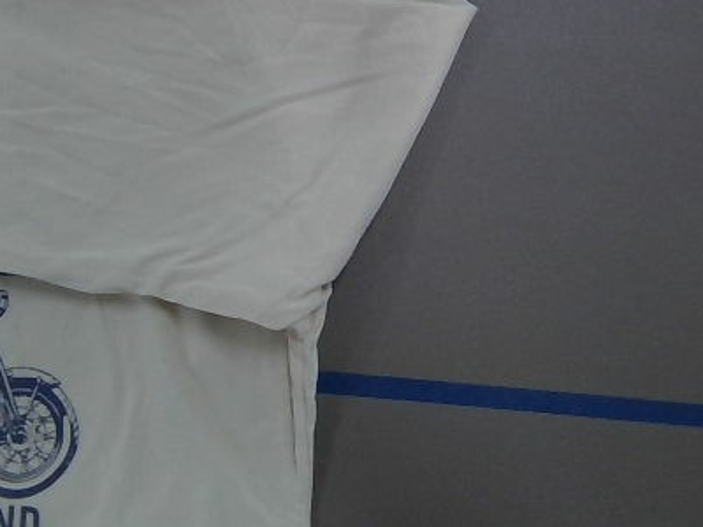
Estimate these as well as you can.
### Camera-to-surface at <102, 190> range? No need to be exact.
Approximately 36 centimetres.

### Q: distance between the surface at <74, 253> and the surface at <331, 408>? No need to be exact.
Approximately 13 centimetres.

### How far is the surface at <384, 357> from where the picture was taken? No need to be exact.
Approximately 36 centimetres.

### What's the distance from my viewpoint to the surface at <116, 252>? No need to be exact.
Approximately 35 centimetres.

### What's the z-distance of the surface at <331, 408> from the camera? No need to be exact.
Approximately 36 centimetres.

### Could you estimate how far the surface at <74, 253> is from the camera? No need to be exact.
Approximately 35 centimetres.

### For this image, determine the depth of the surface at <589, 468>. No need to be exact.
Approximately 36 centimetres.

